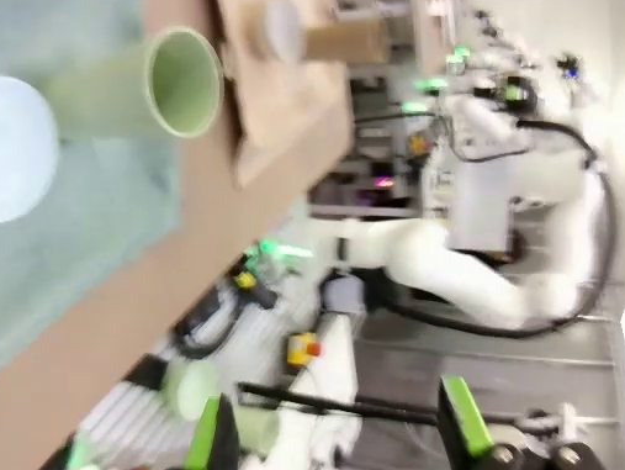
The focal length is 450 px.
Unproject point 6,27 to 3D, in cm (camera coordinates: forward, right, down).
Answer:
(29.0, -26.0, -18.0)

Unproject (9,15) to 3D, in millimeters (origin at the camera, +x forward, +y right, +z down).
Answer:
(290, -260, -192)

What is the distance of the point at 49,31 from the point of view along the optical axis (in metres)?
0.33

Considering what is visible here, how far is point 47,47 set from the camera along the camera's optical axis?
1.092 ft

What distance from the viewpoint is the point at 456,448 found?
102 millimetres

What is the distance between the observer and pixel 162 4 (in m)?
0.46

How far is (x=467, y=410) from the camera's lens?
10.8cm

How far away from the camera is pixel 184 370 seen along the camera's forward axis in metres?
0.77

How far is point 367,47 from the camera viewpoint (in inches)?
25.27

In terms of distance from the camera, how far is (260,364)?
107.3 centimetres

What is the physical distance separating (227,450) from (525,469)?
0.269 ft

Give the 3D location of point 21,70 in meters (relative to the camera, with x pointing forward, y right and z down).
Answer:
(0.314, -0.252, -0.145)

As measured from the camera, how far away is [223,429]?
0.398 feet

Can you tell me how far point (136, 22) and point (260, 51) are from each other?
0.719ft
